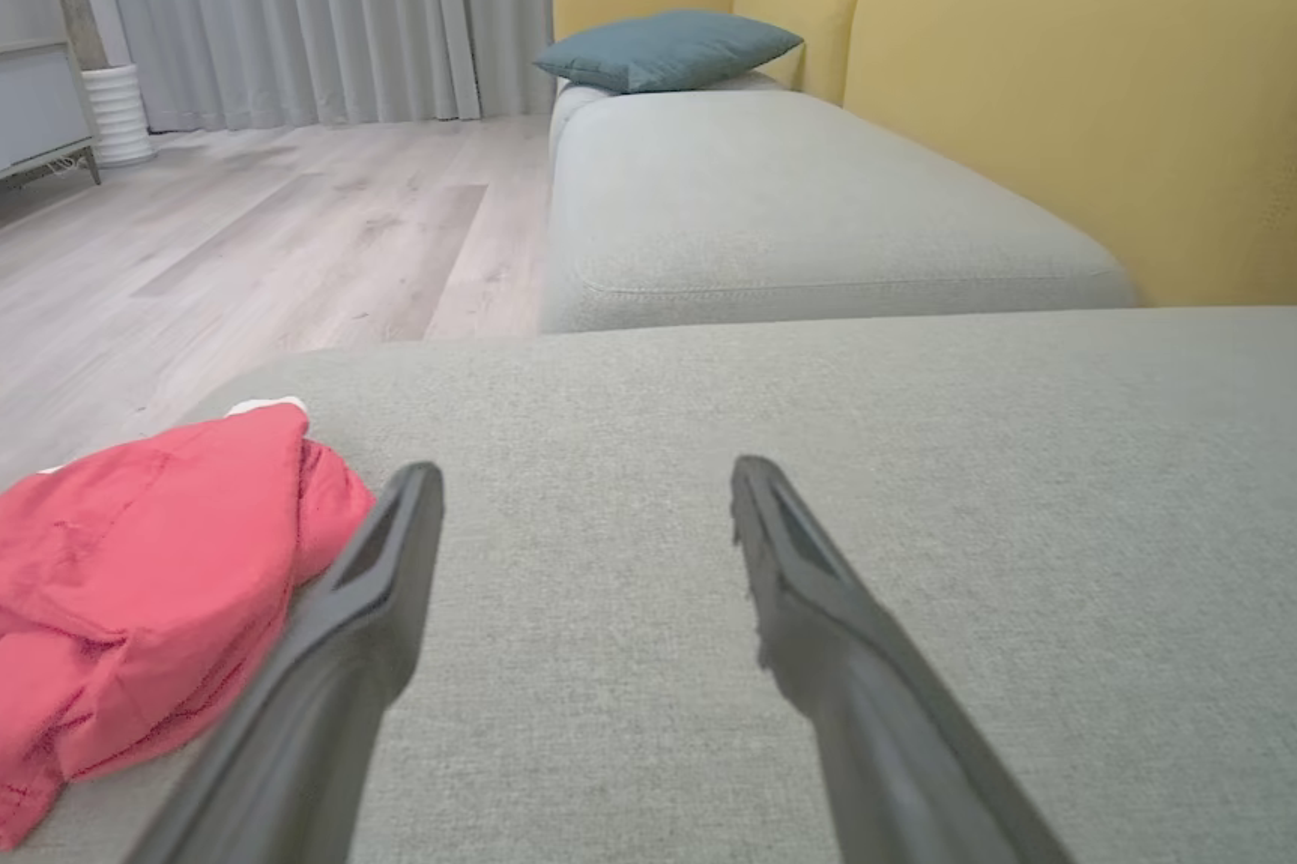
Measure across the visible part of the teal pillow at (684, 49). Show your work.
True size ≈ 64.1 cm
Edges: (535, 59), (799, 43)
Size in pixels = √((799 − 535)² + (59 − 43)²) = 264 px
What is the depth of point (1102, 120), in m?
0.761
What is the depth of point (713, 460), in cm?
34.5
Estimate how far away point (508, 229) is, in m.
1.957
